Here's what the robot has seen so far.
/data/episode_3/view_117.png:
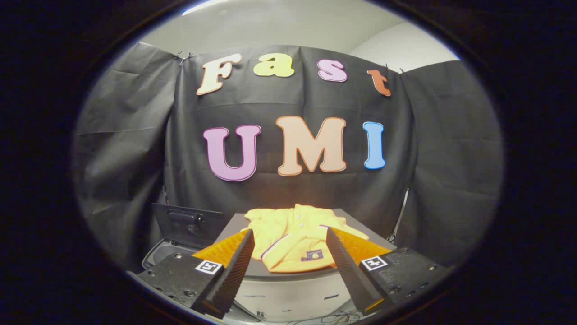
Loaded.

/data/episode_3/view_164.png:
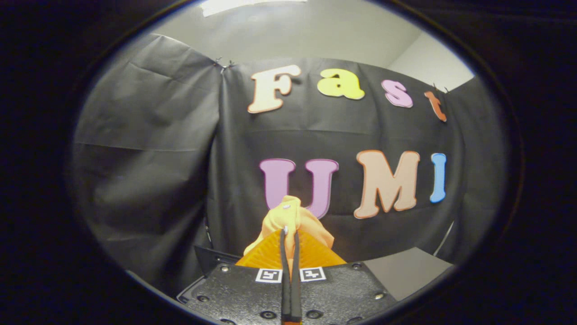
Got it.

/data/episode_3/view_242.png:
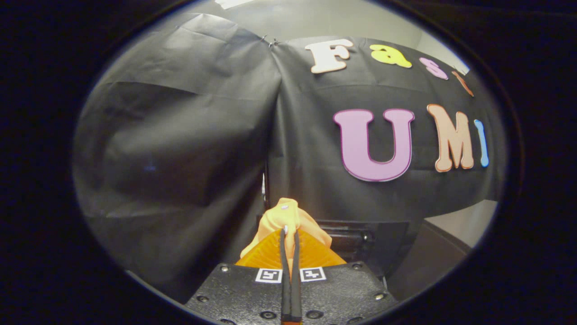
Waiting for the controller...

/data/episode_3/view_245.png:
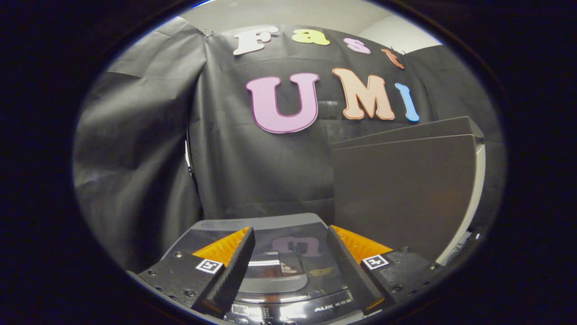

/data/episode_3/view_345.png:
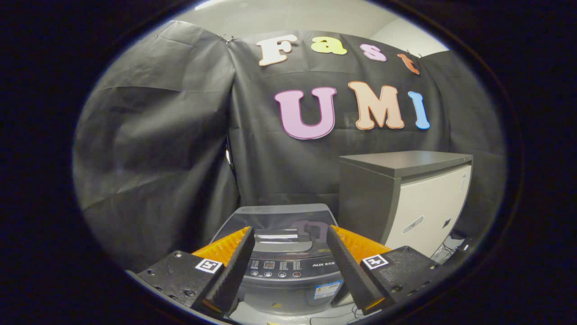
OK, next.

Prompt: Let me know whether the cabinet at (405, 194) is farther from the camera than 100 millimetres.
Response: Yes

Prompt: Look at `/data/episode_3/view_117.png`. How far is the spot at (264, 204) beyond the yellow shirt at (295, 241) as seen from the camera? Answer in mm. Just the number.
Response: 449

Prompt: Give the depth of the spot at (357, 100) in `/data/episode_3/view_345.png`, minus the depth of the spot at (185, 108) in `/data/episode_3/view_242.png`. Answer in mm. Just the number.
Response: 320

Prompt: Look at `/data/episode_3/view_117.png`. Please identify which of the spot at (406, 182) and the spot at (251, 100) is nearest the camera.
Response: spot at (251, 100)

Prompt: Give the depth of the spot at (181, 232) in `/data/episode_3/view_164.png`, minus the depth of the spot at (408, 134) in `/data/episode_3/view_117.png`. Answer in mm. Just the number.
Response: -295

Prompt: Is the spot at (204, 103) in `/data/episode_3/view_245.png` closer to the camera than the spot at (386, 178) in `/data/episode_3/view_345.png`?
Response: No

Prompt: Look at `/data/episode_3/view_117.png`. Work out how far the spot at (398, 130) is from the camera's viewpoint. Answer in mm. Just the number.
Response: 701

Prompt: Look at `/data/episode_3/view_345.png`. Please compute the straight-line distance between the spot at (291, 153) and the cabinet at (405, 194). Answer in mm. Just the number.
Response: 595

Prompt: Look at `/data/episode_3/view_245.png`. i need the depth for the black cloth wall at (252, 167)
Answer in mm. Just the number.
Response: 568

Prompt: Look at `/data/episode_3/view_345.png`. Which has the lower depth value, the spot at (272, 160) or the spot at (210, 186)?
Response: spot at (210, 186)

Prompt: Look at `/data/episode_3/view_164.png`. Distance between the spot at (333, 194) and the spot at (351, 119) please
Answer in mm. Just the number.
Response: 346

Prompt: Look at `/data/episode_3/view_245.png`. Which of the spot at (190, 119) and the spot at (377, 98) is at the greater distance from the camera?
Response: spot at (377, 98)

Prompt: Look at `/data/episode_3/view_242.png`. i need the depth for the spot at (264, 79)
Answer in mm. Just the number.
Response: 489

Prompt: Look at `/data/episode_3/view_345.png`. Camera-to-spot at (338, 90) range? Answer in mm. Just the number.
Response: 614

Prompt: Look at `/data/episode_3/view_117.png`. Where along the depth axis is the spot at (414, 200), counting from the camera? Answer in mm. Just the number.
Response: 765

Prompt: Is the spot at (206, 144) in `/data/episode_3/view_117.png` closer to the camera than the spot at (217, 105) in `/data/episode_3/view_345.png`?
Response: No

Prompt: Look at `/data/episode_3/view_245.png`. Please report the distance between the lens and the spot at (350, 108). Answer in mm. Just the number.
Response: 537

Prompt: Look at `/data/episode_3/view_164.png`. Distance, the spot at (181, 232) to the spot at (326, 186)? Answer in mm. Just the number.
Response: 625

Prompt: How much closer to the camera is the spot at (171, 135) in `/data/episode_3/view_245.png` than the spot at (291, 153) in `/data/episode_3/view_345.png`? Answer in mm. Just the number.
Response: 352

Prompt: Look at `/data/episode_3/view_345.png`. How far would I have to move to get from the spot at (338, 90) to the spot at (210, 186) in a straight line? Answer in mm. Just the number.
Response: 787

